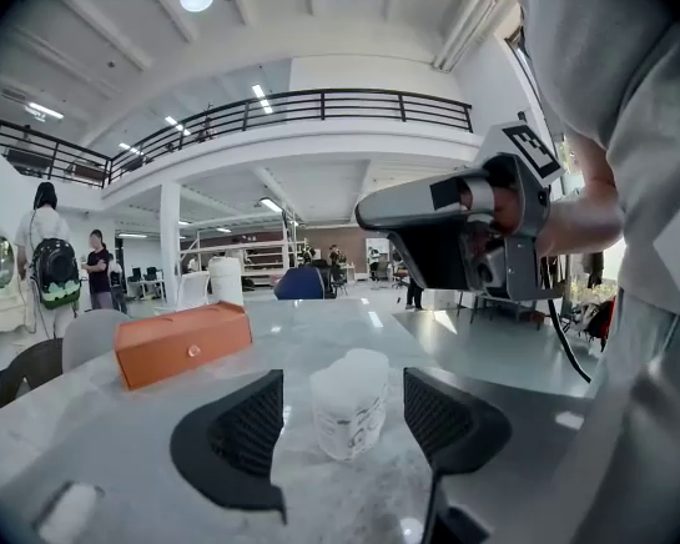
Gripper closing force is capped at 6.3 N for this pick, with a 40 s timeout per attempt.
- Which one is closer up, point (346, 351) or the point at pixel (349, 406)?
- the point at pixel (349, 406)
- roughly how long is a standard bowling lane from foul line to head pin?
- It's 60 feet, or about 18.3 m, from the foul line to the head pin.
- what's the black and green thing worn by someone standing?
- A backpack
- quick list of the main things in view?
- Box, clear plastic-looking item, grippers, table, chairs, people, railing
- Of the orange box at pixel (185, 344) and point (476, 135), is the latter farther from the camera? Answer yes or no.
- yes
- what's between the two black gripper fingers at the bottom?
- A whitish translucent container
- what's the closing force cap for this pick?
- The closing force is capped at 6.3 N.
